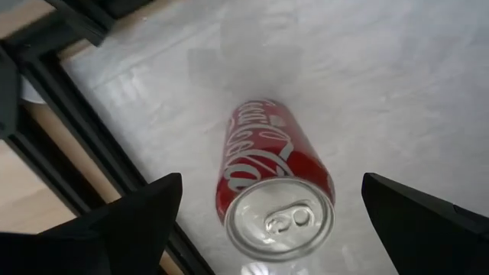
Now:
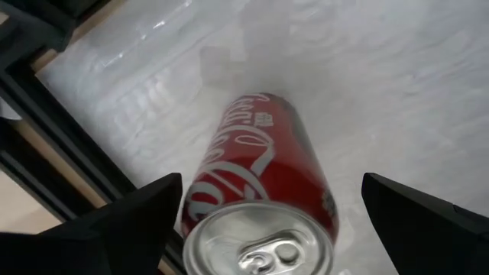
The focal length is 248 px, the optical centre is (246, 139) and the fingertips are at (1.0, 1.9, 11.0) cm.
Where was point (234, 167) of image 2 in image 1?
[266, 154]
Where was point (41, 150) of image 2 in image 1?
[53, 134]
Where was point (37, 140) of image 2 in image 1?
[52, 124]
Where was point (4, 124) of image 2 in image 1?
[20, 107]
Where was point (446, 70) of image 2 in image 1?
[411, 95]
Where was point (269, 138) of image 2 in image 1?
[286, 135]
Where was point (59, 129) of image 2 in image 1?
[80, 116]
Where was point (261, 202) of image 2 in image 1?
[289, 177]
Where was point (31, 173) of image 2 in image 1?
[44, 157]
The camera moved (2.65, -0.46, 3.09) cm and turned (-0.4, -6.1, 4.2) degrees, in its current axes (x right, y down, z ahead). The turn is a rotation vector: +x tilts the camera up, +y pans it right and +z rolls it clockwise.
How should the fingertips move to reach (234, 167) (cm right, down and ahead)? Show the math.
Same point in image 1: (266, 154)
Lens distortion: small
Corrected for the turn = (266, 154) rotated by (0.4, 6.1, -4.2) degrees = (294, 150)
Shift in x = 294 - 234 = 60 px
Pixels from centre = 294 - 246 = 48 px
Depth = (focal length * move right - pixels from centre * move ahead) / shift = (248 * 2.65 - 48 * 3.09) / 60 = (657.2 - 148.32) / 60 = 508.88 / 60 = 8.5 cm
Right of the camera = (x - centre x) * depth / focal length = (234 - 246) * 8.5 / 248 = -0.4 cm
Down from the camera = (y - centre y) * depth / focal length = (167 - 139) * 8.5 / 248 = 1.0 cm
Offset = (right, down, depth) - fingertips = (-0.4, 1.0, 8.5) - (1.0, 1.9, 11.0) = (-1.4, -0.9, -2.5) cm
Between the fingers? maybe
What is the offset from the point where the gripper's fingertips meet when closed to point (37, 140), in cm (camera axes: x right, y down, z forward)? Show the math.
Same point in image 1: (52, 124)
Lens distortion: small
Corrected for the turn = (52, 124) rotated by (0.4, 6.1, -4.2) degrees = (91, 136)
Shift in x = 91 - 37 = 54 px
Pixels from centre = 91 - 246 = -155 px
Depth = (focal length * move right - pixels from centre * move ahead) / shift = (248 * 2.65 - (-155) * 3.09) / 54 = (657.2 - (-478.95)) / 54 = 1136.15 / 54 = 21.0 cm
Right of the camera ≈ -18.0 cm
Down from the camera ≈ 0.1 cm
Offset = (right, down, depth) - fingertips = (-18.0, 0.1, 21.0) - (1.0, 1.9, 11.0) = (-19.0, -1.8, 10.0) cm
Between the fingers? no
